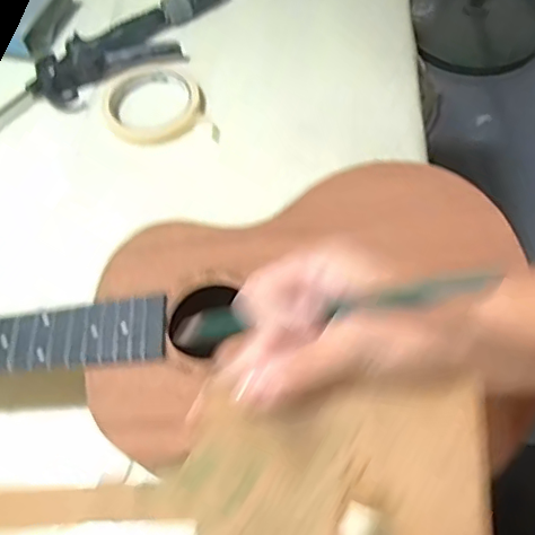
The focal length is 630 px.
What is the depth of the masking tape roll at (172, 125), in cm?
62.6
